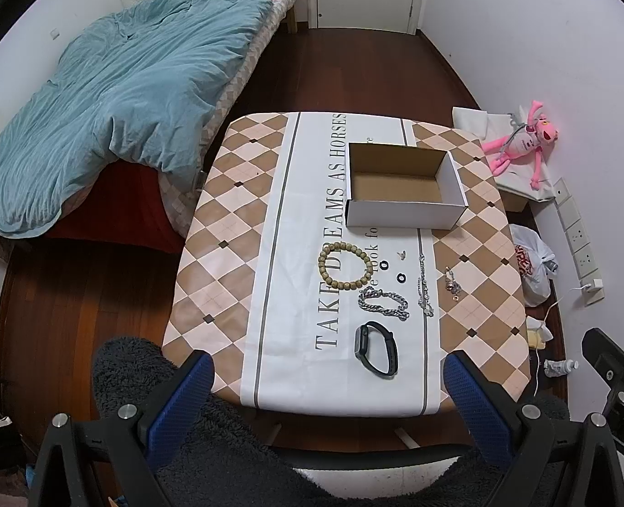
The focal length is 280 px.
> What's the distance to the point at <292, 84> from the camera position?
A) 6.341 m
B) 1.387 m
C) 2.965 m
B
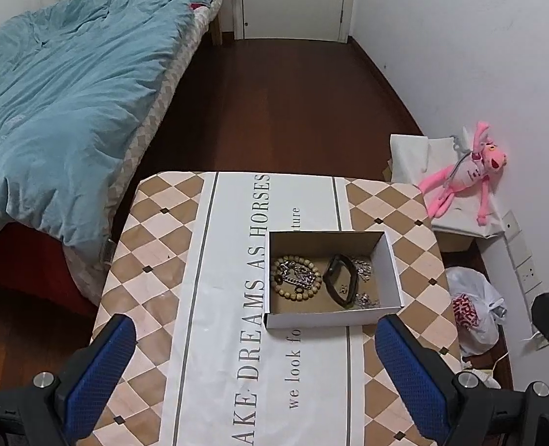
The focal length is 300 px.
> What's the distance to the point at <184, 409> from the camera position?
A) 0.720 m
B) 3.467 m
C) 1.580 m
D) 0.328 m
D
